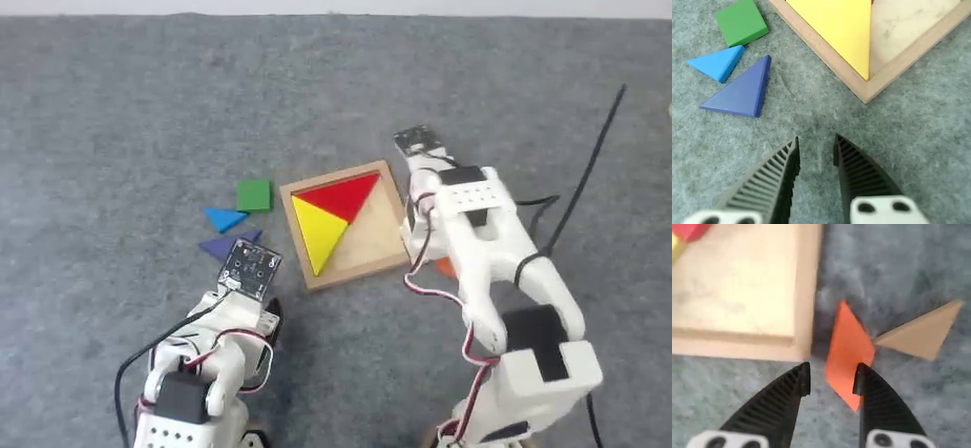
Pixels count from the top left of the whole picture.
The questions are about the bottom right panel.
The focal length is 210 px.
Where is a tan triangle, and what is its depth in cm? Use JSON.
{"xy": [922, 336], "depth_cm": 11.3}
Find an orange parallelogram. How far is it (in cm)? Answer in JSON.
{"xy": [849, 350], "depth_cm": 12.0}
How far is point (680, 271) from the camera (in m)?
0.10
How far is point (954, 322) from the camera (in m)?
0.12
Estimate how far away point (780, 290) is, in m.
0.11
